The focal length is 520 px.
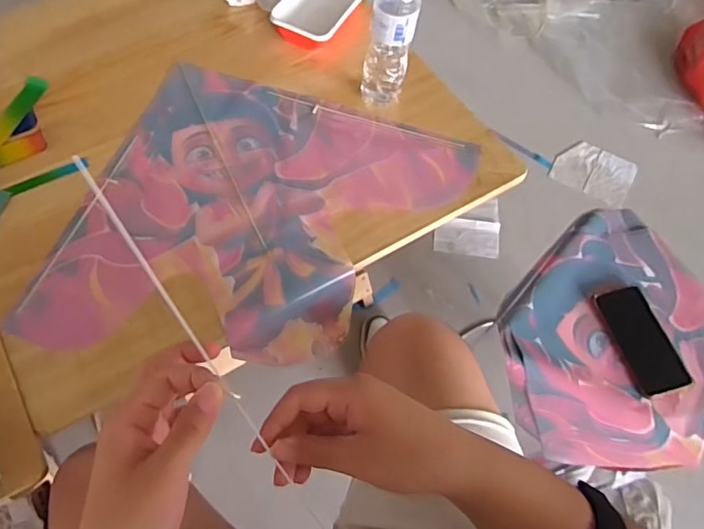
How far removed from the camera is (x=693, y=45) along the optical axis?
174.2cm

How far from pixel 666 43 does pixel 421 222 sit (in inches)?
61.81

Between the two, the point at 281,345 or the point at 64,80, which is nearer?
the point at 281,345

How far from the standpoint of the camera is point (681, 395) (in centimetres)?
83.0

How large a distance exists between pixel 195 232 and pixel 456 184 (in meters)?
0.413

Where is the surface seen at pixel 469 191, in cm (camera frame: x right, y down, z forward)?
(17.8, -11.2, 84.4)

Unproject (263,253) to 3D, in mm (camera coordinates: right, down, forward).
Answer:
(-132, -15, 750)

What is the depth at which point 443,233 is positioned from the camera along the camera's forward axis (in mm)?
1455

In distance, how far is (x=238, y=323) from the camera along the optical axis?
707 millimetres

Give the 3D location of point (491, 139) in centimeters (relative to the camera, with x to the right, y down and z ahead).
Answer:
(22.1, -20.1, 88.9)

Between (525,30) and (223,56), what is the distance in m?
1.270

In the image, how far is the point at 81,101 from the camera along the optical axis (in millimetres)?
842

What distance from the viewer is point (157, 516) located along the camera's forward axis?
0.296m

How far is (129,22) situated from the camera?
3.050 ft

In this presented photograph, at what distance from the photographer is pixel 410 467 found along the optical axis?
34.8 cm

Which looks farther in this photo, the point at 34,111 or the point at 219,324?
the point at 34,111

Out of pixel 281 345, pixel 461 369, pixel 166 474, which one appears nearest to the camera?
pixel 166 474

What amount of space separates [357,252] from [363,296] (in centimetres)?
54.0

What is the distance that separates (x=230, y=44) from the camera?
933mm

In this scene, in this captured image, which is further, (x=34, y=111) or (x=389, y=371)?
(x=34, y=111)

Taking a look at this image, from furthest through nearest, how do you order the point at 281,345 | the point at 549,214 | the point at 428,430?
the point at 549,214
the point at 281,345
the point at 428,430

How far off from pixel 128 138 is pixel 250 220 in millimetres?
255

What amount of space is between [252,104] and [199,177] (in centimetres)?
16.9
